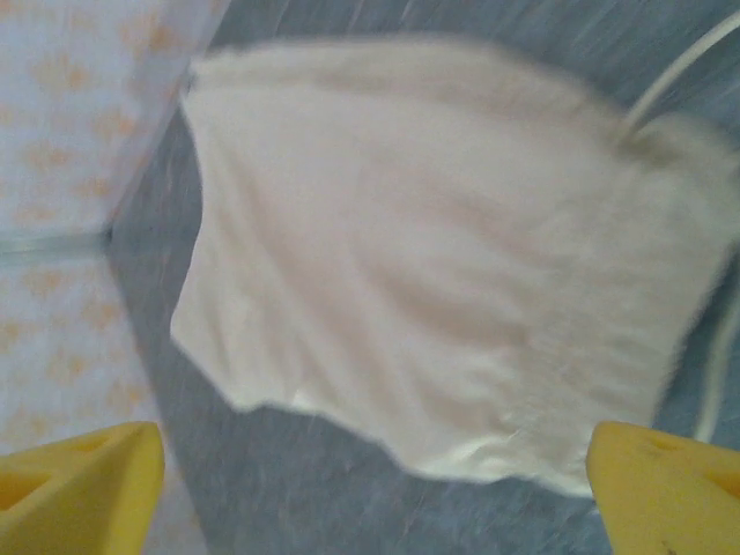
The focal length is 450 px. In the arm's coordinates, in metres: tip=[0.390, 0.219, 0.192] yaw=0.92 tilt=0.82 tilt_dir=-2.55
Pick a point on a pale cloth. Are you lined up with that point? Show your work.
Pale cloth: pixel (439, 266)
Going straight down, the gripper lands at: (594, 316)
Error right in the picture ≈ -0.082 m
Error up in the picture ≈ 0.008 m
Picture right, in the arm's axes = (cos(yaw), sin(yaw)) = (cos(0.92), sin(0.92)) = (0.606, 0.796)
Picture up, in the arm's axes = (-sin(yaw), cos(yaw)) = (-0.796, 0.606)
Move = error right * picture right + error up * picture up = -0.082 * (0.606, 0.796) + 0.008 * (-0.796, 0.606) = (-0.056, -0.060) m
New position = tip + move = (0.390, 0.219) + (-0.056, -0.060) = (0.334, 0.159) m
Distance to move = sqrt((-0.056)^2 + (-0.060)^2) = 0.082 m
Lined up (within 0.02 m)? 0.082 >= 0.02, so no
